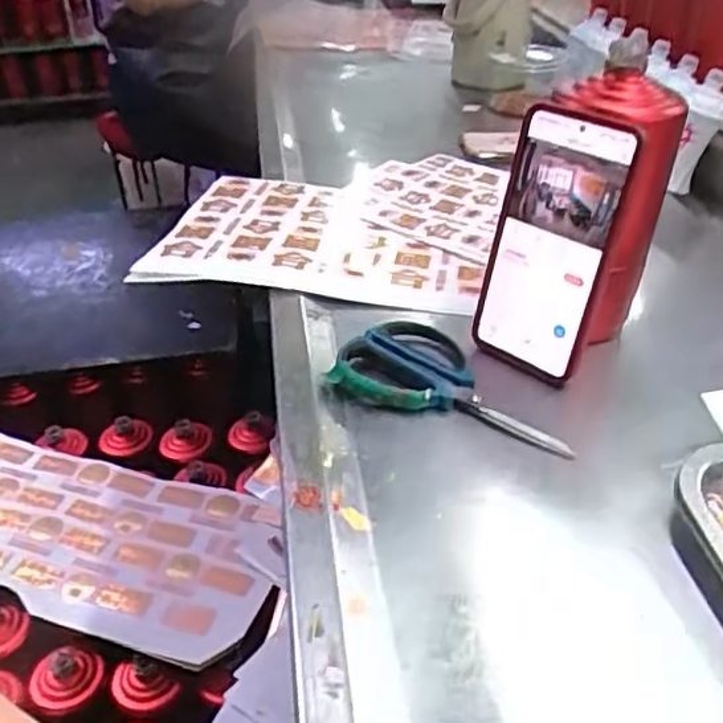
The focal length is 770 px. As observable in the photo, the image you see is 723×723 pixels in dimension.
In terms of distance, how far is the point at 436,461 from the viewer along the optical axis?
0.451 meters

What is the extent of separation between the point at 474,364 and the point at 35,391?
0.919 meters

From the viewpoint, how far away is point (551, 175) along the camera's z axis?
0.496 meters

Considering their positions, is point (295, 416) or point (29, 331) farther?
point (29, 331)

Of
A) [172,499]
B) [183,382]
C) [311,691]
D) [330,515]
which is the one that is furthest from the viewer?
[183,382]

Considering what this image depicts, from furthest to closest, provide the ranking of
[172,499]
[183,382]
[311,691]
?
[183,382], [172,499], [311,691]

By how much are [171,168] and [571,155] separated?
148.1cm

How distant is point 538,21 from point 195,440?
93.6cm

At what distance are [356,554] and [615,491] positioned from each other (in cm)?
15.2

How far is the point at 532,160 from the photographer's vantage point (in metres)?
0.498

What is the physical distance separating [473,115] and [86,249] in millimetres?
833

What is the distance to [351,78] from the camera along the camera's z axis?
1.299m

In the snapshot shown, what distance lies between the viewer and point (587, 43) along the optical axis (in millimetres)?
1107

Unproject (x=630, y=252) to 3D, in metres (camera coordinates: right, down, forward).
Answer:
(0.181, -0.073, 0.517)

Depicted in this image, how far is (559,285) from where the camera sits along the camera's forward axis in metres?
0.500

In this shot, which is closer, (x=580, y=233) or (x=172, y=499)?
(x=580, y=233)

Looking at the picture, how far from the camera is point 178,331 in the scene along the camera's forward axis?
1.307 m

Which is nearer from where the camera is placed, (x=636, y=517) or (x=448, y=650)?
(x=448, y=650)

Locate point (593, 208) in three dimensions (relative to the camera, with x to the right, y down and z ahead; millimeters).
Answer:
(143, -94, 473)

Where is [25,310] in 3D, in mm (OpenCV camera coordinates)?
(-614, -93, 1406)

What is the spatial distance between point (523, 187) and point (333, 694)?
0.336 m

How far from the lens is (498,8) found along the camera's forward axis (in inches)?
44.94

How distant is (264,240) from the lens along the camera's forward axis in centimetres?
67.5
